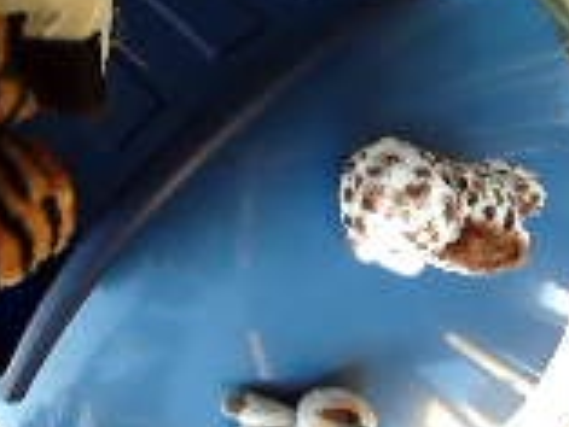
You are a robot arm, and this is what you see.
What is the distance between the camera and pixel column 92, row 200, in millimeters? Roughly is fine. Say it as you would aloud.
one hundred sixty-five millimetres
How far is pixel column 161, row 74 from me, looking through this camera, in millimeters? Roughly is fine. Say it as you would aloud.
one hundred seventy-two millimetres
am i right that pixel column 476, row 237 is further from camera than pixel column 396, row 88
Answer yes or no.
no
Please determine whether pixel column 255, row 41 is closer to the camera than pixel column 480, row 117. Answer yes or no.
yes
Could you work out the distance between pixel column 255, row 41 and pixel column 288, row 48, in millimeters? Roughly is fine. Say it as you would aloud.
twenty-five millimetres
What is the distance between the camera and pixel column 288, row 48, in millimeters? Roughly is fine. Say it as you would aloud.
one hundred ninety-five millimetres
